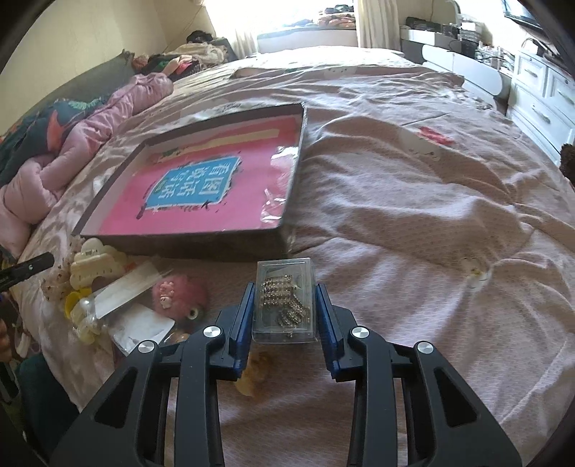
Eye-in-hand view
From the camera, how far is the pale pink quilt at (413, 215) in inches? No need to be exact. ~6 in
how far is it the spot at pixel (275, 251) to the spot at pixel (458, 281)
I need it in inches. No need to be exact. ~5 in
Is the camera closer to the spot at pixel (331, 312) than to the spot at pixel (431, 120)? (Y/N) Y
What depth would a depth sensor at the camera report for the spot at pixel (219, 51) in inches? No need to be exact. ~65 in
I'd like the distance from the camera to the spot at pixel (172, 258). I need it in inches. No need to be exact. ~7 in
